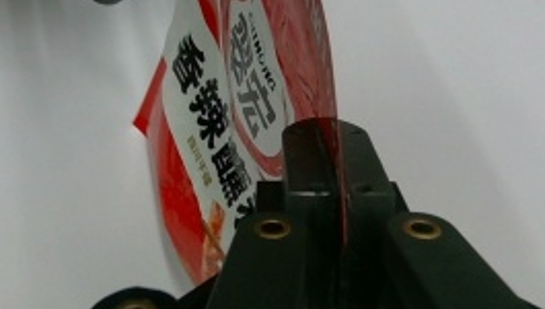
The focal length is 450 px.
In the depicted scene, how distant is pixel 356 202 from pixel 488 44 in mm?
325

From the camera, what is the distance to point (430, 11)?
0.355 meters

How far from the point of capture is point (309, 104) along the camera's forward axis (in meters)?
0.110

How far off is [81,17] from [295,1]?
0.905 feet

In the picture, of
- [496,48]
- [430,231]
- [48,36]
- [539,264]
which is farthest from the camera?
[496,48]

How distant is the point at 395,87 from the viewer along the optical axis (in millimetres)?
326

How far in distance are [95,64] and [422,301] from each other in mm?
304

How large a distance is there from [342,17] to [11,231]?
10.66 inches

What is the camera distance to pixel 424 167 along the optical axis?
30.3cm

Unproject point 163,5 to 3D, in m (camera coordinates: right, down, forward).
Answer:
(-0.083, -0.114, 0.336)

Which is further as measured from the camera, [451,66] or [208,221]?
[451,66]

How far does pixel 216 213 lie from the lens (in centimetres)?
20.4

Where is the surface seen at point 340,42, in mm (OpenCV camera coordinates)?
(52, -86, 338)

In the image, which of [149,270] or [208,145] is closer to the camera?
[208,145]

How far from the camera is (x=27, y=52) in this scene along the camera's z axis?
31.3 cm

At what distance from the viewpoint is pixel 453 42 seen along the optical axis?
0.344 metres

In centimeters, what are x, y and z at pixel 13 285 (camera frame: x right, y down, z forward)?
(-14.6, 7.3, 25.9)

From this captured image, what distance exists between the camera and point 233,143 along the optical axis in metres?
0.177

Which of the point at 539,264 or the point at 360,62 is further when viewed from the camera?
the point at 360,62

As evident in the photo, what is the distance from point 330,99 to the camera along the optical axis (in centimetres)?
9.4

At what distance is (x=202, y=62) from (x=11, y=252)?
6.84 inches

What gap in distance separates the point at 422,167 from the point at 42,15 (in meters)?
0.294

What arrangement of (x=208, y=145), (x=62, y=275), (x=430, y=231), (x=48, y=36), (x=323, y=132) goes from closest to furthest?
(x=430, y=231)
(x=323, y=132)
(x=208, y=145)
(x=62, y=275)
(x=48, y=36)
